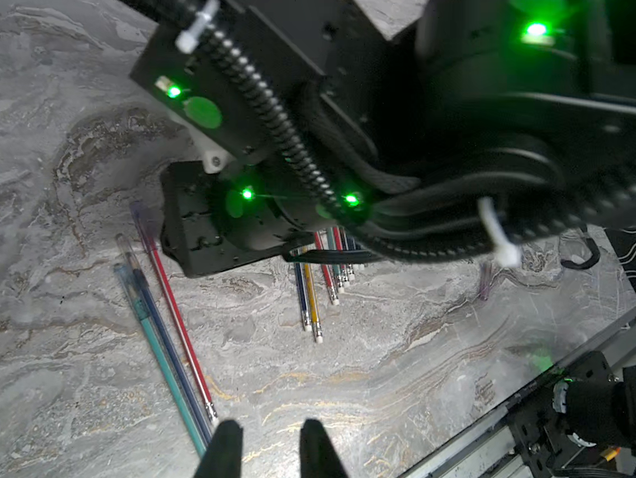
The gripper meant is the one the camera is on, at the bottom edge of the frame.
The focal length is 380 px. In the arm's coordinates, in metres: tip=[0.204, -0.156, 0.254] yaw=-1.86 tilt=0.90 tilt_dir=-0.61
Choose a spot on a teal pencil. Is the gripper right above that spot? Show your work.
Teal pencil: pixel (123, 272)
Spot straight below the gripper: (164, 407)
Offset right in the picture ≈ -0.044 m
Offset up in the picture ≈ 0.101 m
Picture right, in the arm's axes = (cos(yaw), sin(yaw)) = (cos(-1.86), sin(-1.86)) = (-0.285, -0.958)
Picture up, in the arm's axes = (-sin(yaw), cos(yaw)) = (0.958, -0.285)
Move = offset right × picture right + offset up × picture up = -0.044 × (-0.285, -0.958) + 0.101 × (0.958, -0.285) = (0.109, 0.013) m
New position = tip + move = (0.204, -0.156) + (0.109, 0.013) = (0.313, -0.143) m
Length of the move = √(0.109² + 0.013²) = 0.110 m
Lined up (within 0.02 m)? 0.110 ≥ 0.02, so no
